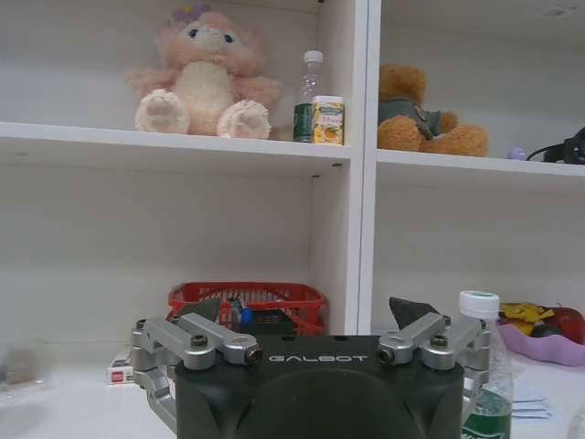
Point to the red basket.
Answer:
(248, 303)

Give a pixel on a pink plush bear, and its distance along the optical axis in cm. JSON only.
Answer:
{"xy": [206, 77], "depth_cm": 57.1}

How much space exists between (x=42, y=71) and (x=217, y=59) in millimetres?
342

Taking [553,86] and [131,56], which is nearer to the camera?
[131,56]

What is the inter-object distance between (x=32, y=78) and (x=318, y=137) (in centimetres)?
54.6

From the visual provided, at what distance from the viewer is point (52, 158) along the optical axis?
57.3cm

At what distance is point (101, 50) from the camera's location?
668 millimetres

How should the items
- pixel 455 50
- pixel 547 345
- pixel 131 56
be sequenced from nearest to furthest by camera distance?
pixel 547 345, pixel 131 56, pixel 455 50

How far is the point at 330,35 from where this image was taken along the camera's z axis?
63.5 centimetres

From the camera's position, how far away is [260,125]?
505 millimetres

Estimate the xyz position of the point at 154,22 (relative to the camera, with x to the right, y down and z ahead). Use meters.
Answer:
(-0.258, -0.386, 0.683)

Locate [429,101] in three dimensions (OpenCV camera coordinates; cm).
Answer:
(30.9, -26.6, 77.8)

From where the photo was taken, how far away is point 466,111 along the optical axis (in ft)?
2.603

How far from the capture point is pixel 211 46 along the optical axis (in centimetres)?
57.9

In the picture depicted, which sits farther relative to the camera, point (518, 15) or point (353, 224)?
point (518, 15)

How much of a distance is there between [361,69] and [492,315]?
1.196ft

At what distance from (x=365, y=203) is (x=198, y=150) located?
0.240 meters

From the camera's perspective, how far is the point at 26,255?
64.9 cm

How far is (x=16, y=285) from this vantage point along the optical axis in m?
0.647
